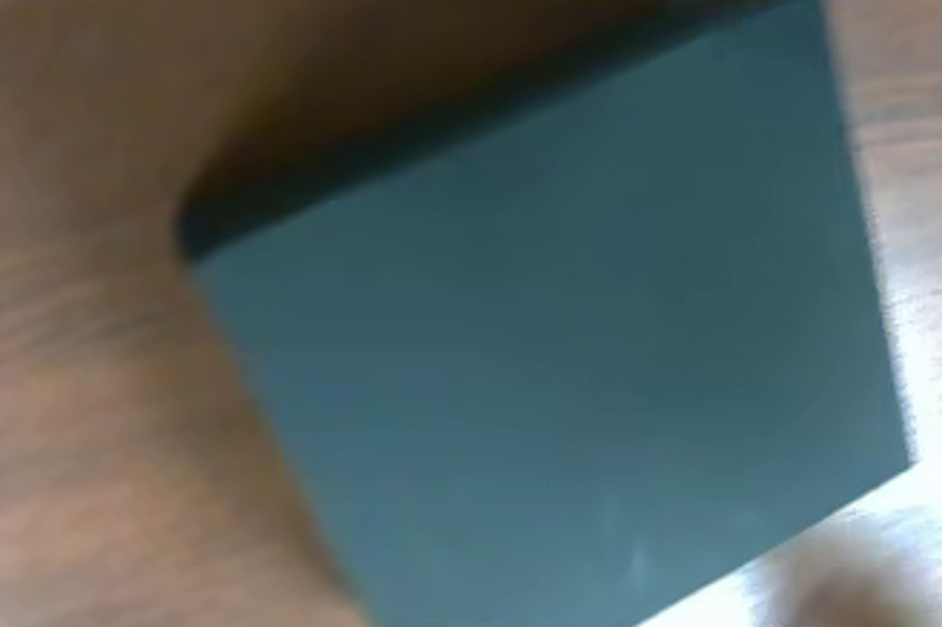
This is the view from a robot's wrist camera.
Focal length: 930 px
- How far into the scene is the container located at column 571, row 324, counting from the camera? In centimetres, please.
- 27.9 centimetres
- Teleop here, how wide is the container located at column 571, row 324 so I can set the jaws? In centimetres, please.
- 19.6 centimetres
